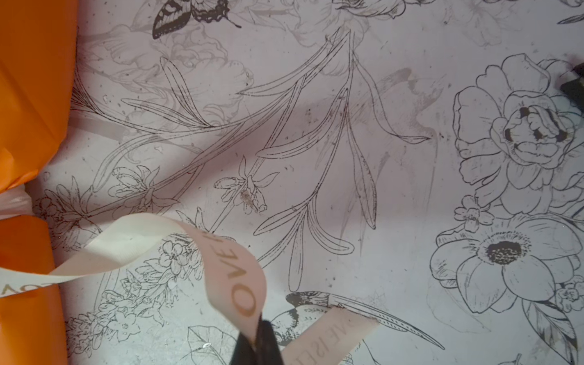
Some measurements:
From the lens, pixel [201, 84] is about 19.8 cm away.
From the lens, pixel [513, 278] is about 21.2 cm away.
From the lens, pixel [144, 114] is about 19.2 cm away.
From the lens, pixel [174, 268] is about 18.9 cm away.
